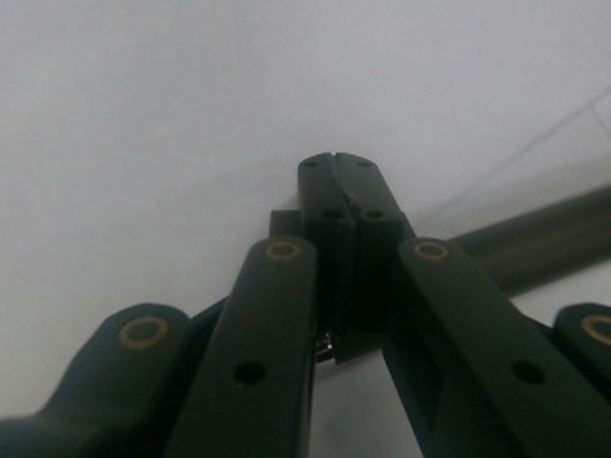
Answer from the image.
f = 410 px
Q1. what is distance of pixel (363, 344) to the camera
Roughly is fine.
A1. about 93 mm

Q2. Report the depth value at pixel (10, 369). Roughly is fine.
A2. about 101 mm

Q3. From the camera, how far is pixel (176, 203)? Roughly is fine.
A3. about 107 mm

Q4. I'm wondering how far pixel (81, 205) is from pixel (363, 344). Roughly is fine.
A4. about 78 mm

Q5. If you measured straight from pixel (239, 243) to pixel (10, 369) with a ruler, what would you get? Roughly is fine.
A5. about 64 mm

Q6. For this image, determine the depth of pixel (489, 60). Roughly is fine.
A6. about 116 mm

Q7. Could you estimate how far pixel (468, 46) is from the camera? Roughly is fine.
A7. about 115 mm

